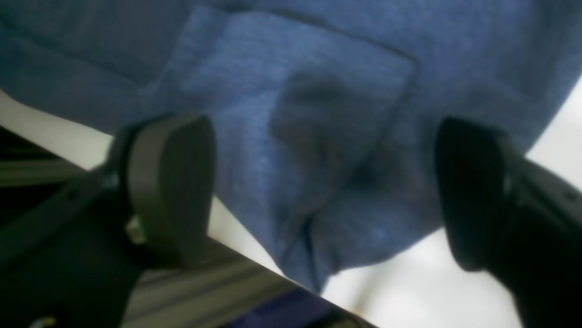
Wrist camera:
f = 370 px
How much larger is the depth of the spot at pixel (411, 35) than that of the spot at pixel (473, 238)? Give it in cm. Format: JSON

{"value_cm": 6.9}

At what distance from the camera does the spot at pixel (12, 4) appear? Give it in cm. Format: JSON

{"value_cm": 40.4}

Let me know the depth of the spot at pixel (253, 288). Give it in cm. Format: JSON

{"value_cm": 38.3}

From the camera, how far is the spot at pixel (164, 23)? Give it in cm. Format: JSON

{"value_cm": 25.9}

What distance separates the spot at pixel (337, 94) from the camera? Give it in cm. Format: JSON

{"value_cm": 16.0}

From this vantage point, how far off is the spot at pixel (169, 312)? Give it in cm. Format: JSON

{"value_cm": 31.4}

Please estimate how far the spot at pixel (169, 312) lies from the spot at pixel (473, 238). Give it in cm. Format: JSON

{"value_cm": 29.4}

